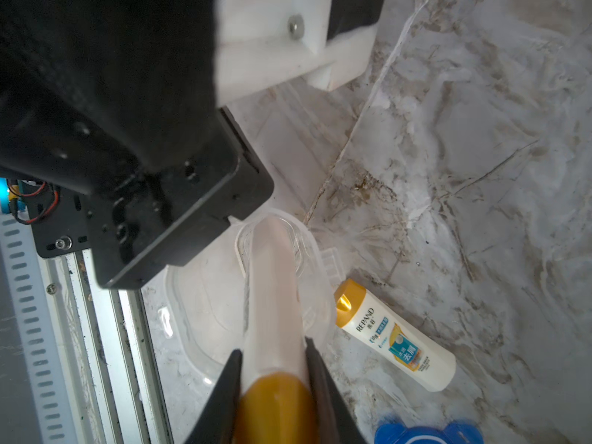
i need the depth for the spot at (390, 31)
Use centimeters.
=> 24.9cm
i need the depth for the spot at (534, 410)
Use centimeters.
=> 26.6cm
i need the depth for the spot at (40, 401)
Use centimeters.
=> 24.4cm
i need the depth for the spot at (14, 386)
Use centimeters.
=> 24.3cm
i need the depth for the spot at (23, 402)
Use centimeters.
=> 24.4cm
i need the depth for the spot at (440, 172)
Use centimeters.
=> 25.5cm
